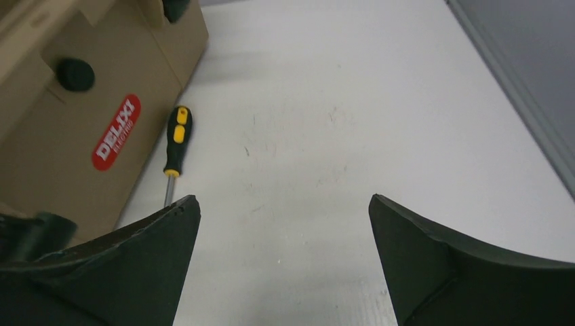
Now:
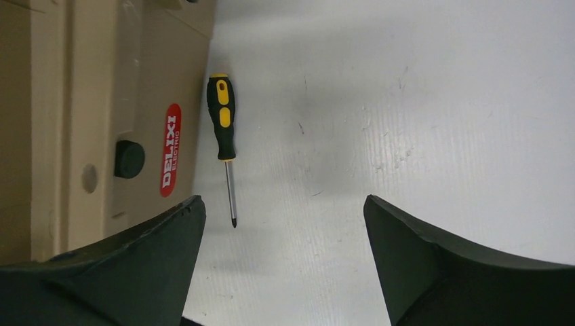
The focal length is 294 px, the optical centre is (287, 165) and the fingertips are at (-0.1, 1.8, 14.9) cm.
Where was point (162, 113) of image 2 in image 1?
[122, 94]
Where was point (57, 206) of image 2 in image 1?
out of view
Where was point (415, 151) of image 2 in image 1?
[352, 166]
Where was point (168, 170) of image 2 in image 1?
[108, 144]
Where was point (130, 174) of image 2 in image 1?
[76, 85]
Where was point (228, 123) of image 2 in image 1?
[181, 139]
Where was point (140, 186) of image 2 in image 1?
[77, 125]
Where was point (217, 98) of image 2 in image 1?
[176, 118]
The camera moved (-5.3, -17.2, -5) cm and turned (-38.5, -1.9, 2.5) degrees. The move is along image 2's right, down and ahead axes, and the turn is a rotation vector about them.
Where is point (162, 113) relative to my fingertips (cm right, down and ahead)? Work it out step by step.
In image 1: (122, 94)
Lens distortion: small
Corrected for the turn = (122, 94) rotated by (38.5, 1.9, -2.5) degrees = (38, -191)
Shift in y = -191 - 113 = -304 px
Pixels from centre = -191 - 165 = -356 px
Depth = (focal length * move down - pixels from centre * move ahead) / shift = (294 * (-17.2) - (-356) * (-5)) / (-304) = (-5056.8 - 1780) / (-304) = -6836.8 / (-304) = 22.5 cm
Right of the camera ≈ -9.7 cm
Down from the camera ≈ -4.1 cm
From the fingertips = (right, down, depth) - fingertips = (-9.7, -4.1, 22.5) - (-0.1, 1.8, 14.9) = (-9.6, -5.9, 7.6) cm
Between the fingers? no
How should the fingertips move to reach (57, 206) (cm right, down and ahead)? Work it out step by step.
In image 1: out of view, so can't triangulate
Depth ≈ 13.7 cm
Right of the camera ≈ -10.9 cm
Down from the camera ≈ 1.9 cm
From the fingertips = (right, down, depth) - fingertips = (-10.9, 1.9, 13.7) - (-0.1, 1.8, 14.9) = (-10.8, 0.1, -1.2) cm
Between the fingers? no
